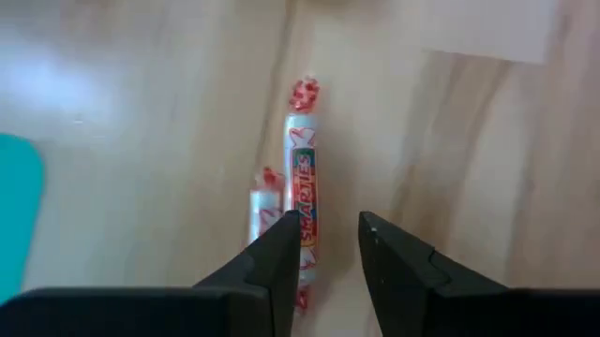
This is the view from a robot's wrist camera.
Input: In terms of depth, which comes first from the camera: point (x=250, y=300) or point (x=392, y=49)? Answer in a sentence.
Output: That's point (x=250, y=300).
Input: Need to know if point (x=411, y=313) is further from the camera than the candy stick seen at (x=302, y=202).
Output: No.
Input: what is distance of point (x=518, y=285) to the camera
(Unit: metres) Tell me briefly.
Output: Close to 0.108 m.
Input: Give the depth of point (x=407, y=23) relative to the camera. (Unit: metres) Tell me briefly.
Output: Roughly 0.119 m from the viewpoint.
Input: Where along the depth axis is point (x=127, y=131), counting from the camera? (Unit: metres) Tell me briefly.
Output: Roughly 0.135 m.
